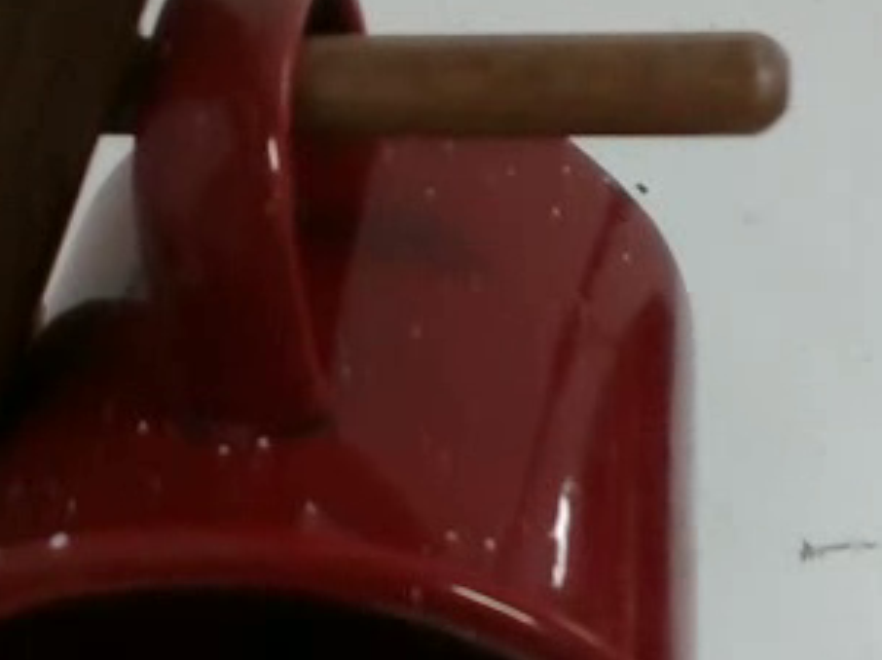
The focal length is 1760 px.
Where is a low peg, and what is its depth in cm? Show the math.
Location: (538, 89)
Endpoints: (299, 84), (790, 84)
Apparent span = 790 - 299 = 491 px
Actual span ≈ 4.4 cm
Distance from the camera = focal length × actual span / apparent span = 1760 × 4.4 / 491 = 15.8 cm
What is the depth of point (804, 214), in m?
0.460
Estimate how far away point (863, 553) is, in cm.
39.3
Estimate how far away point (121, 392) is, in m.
0.164
